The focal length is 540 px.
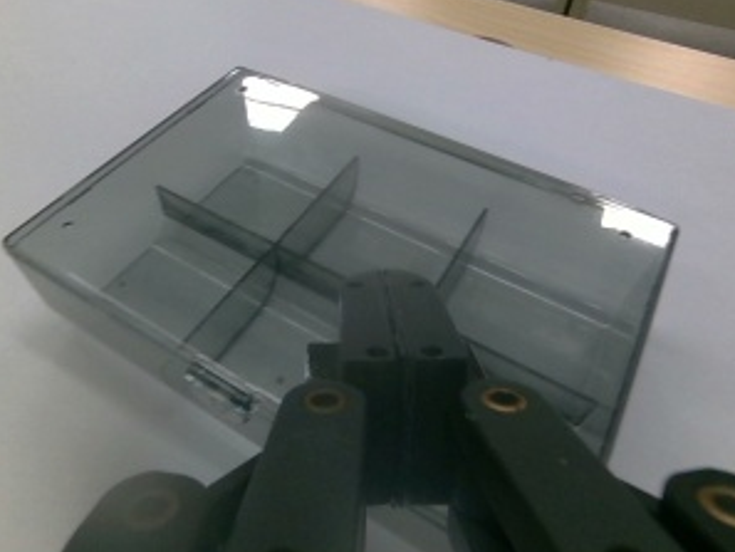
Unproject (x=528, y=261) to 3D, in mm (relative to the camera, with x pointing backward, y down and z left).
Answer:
(-230, -6, -67)

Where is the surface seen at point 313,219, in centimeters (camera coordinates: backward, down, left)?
(-21.9, -2.3, 2.2)

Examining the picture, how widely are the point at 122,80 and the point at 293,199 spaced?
0.141 meters

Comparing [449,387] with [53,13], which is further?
[53,13]

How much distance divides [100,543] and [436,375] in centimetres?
4.7

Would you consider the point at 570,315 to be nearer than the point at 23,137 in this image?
Yes

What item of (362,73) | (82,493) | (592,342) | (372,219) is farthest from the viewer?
(362,73)

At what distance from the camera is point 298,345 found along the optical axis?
199mm

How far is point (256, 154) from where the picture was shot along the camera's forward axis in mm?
254

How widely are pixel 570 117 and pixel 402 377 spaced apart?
261 mm

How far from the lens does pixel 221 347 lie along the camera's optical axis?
0.196 meters

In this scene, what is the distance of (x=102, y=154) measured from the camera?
260 millimetres

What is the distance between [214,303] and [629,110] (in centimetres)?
24.6

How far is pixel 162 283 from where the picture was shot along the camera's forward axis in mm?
212

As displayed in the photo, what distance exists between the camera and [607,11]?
136.5 cm

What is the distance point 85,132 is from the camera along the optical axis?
0.886ft

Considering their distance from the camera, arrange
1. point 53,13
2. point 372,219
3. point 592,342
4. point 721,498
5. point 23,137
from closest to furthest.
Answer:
point 721,498
point 592,342
point 372,219
point 23,137
point 53,13

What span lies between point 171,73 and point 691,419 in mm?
303

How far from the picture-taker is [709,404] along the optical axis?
193mm

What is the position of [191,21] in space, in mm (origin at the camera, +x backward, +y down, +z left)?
(-345, -166, 115)

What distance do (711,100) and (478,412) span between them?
1.220 ft

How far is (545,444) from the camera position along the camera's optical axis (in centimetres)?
6.3

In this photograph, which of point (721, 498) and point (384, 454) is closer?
point (721, 498)
